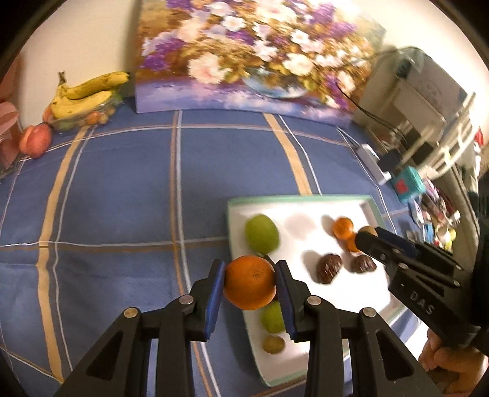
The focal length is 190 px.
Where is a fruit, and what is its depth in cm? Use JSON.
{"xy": [260, 229], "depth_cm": 21.5}
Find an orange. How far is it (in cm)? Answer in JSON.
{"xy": [250, 288], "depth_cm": 10.9}
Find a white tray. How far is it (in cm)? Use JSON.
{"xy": [303, 219], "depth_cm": 27.7}
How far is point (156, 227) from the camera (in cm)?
21.9
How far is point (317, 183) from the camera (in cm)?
32.1
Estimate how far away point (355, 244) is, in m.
0.147
